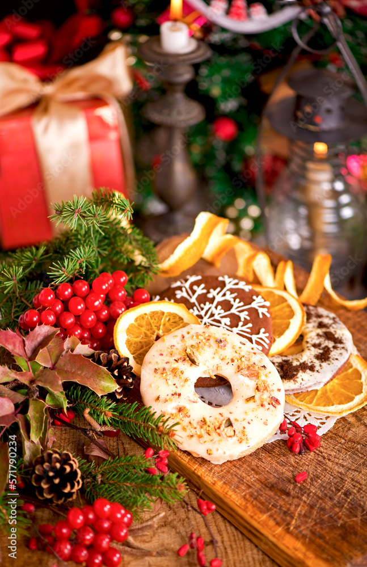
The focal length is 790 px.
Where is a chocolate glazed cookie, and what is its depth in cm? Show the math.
Pixel: (225, 309)
Edges: (177, 281), (273, 339)
Apparent size = sqrt((273 - 177)^2 + (339 - 281)^2) = 112 px
True size: about 8.4 cm
Distance = focal length * true size / apparent size = 790 * 8.4 / 112 = 59.2 cm
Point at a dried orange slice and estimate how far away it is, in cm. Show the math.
Pixel: (148, 328)
Edges: (115, 347), (184, 305)
Apparent size = sqrt((184 - 115)^2 + (347 - 305)^2) = 81 px
True size: about 5.8 cm
Distance = focal length * true size / apparent size = 790 * 5.8 / 81 = 56.6 cm
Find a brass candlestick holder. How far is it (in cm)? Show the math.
Pixel: (174, 141)
Edges: (157, 36), (174, 233)
Apparent size = sqrt((174 - 157)^2 + (233 - 36)^2) = 198 px
True size: about 20.9 cm
Distance = focal length * true size / apparent size = 790 * 20.9 / 198 = 83.4 cm
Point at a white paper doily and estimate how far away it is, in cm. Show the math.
Pixel: (289, 411)
Edges: (195, 390), (331, 427)
Apparent size = sqrt((331 - 195)^2 + (427 - 390)^2) = 141 px
True size: about 9.9 cm
Distance = focal length * true size / apparent size = 790 * 9.9 / 141 = 55.5 cm
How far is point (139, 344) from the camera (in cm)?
56.6
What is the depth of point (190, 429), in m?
0.518
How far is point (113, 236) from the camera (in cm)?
62.2
